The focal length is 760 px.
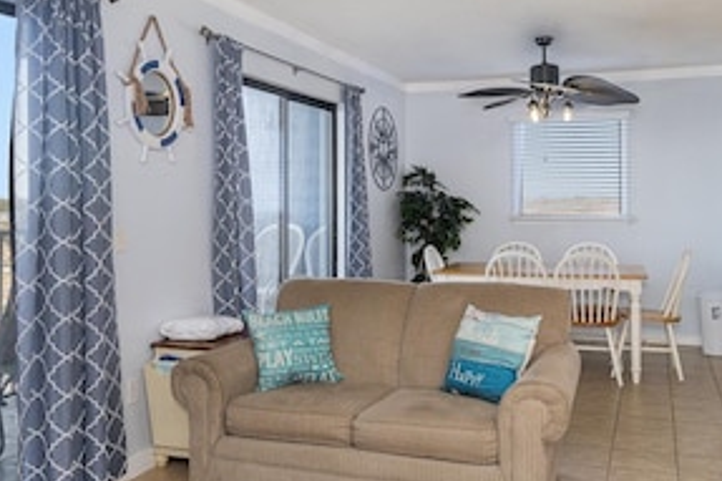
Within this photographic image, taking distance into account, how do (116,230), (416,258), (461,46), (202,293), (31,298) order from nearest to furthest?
(31,298), (116,230), (202,293), (461,46), (416,258)

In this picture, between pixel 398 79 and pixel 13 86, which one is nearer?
pixel 13 86

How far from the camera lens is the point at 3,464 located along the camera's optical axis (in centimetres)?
321

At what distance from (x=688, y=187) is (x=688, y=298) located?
0.96m

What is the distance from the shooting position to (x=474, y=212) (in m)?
7.28

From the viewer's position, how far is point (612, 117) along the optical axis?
6.78 m

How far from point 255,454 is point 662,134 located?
16.5ft

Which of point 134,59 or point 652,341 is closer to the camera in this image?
point 134,59

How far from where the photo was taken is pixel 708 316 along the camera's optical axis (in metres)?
6.19

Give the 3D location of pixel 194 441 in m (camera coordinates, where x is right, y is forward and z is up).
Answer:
(-0.68, 3.19, -0.83)

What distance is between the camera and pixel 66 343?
3071mm

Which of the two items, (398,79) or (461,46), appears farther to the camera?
(398,79)

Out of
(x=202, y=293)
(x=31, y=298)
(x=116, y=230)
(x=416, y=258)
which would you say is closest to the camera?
(x=31, y=298)

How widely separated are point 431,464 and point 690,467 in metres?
1.54

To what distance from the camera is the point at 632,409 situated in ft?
15.2

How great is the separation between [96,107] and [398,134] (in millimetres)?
4391

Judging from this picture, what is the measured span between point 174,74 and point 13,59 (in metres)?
0.93

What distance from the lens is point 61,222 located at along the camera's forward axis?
3.06 meters

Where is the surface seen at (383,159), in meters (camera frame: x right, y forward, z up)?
(0.21, 6.89, 0.73)

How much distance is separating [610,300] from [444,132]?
251cm

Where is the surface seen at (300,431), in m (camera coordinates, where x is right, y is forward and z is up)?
(-0.23, 3.03, -0.75)

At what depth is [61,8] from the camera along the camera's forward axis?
3.09 metres

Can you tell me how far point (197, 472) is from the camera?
126 inches
